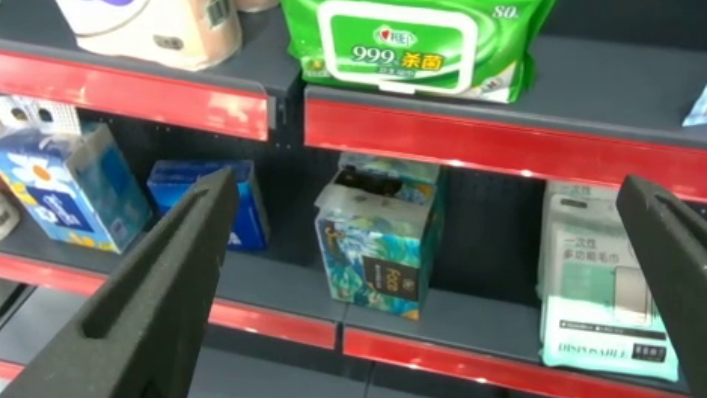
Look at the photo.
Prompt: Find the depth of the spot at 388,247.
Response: 58.9 centimetres.

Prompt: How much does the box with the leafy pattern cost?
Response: Can't tell, no price is readable.

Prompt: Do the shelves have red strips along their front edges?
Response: Yes, they do.

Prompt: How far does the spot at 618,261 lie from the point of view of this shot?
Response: 63.4 centimetres.

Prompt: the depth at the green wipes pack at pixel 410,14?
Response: 34.6 centimetres.

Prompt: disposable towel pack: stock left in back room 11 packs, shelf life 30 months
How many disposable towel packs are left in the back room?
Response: 11 packs

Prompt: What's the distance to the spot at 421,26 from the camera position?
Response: 35.0 centimetres.

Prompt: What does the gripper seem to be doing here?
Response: Probably picking or placing an item on a store shelf.

